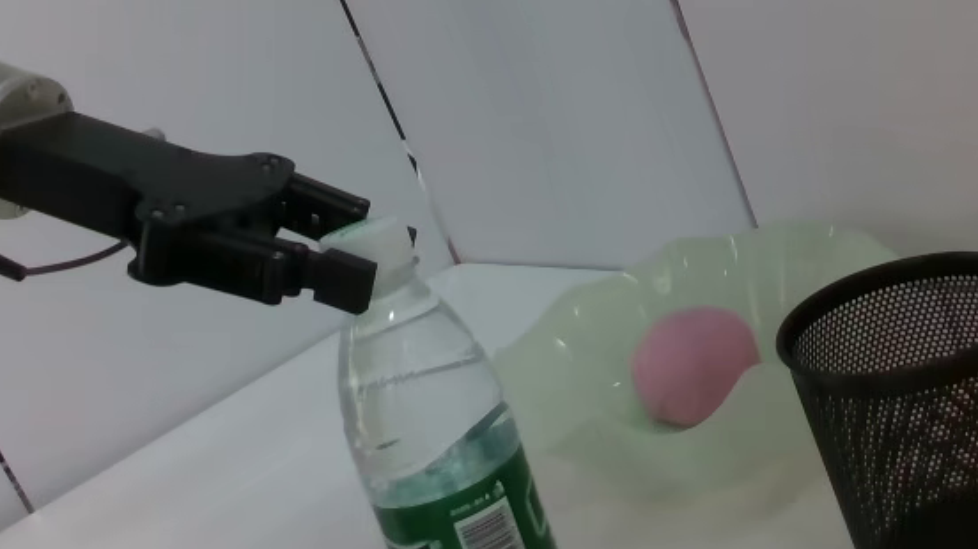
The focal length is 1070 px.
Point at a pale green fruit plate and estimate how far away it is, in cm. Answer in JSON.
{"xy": [567, 385], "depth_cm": 57.4}
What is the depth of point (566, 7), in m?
0.715
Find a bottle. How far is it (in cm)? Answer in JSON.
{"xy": [429, 425], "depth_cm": 37.2}
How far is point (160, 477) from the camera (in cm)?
77.2
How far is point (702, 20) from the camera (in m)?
0.624
